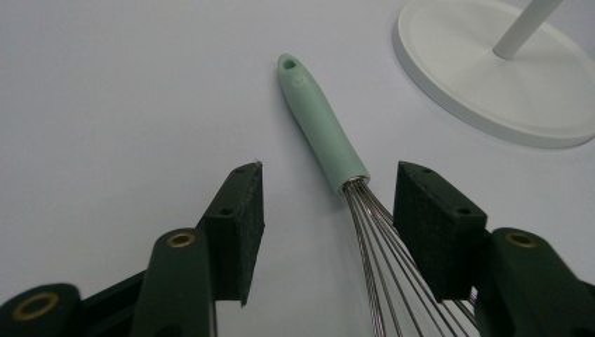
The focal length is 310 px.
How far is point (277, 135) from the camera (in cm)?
20.2
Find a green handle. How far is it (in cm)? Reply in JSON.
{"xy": [341, 164], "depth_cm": 16.9}
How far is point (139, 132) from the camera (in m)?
0.188
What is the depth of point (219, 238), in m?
0.073
